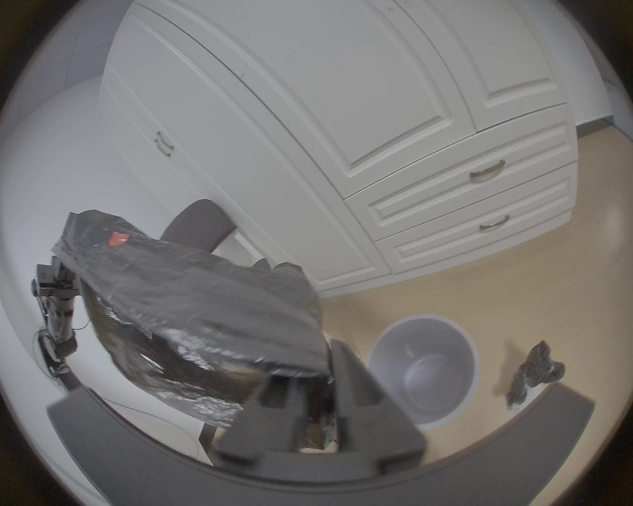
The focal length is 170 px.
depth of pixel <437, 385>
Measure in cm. 33.7 centimetres.
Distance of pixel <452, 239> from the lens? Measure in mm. About 469 millimetres.
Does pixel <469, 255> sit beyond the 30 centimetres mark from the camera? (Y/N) Y
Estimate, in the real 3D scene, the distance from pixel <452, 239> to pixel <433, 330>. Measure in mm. Close to 320 millimetres.
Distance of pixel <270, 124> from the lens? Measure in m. Looks like 0.373 metres.
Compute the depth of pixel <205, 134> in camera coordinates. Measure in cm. Around 41.5 centimetres.
